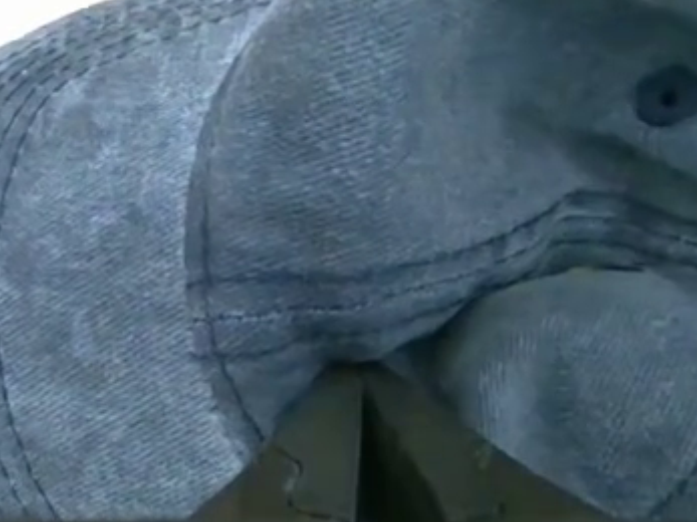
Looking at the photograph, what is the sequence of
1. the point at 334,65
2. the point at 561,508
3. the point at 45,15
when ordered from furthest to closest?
the point at 45,15 > the point at 334,65 > the point at 561,508

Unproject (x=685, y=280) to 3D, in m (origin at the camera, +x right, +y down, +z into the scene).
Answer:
(0.053, 0.003, 0.109)

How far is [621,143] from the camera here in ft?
0.34

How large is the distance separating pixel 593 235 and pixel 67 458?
88mm

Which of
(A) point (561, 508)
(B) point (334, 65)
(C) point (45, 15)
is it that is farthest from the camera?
(C) point (45, 15)

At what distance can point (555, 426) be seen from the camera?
10.0 centimetres

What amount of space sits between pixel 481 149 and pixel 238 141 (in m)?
0.04

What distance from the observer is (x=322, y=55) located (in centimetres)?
8.5

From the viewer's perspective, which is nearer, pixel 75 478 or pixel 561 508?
pixel 561 508

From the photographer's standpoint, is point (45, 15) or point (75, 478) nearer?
point (75, 478)

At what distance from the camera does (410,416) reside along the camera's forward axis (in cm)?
8.2

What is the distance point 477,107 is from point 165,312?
0.174ft

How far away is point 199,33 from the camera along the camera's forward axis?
0.315ft

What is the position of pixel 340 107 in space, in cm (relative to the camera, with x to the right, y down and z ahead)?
(-0.1, -2.0, 8.6)

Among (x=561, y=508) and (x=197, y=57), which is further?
(x=197, y=57)

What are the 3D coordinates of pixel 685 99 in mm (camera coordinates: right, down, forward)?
(48, -23, 100)

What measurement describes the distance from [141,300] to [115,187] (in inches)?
0.65

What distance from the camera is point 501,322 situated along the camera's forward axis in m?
0.10

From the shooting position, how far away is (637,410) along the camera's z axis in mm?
99

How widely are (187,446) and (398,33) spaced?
0.211 ft

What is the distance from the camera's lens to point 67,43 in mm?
95

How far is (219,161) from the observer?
0.285ft
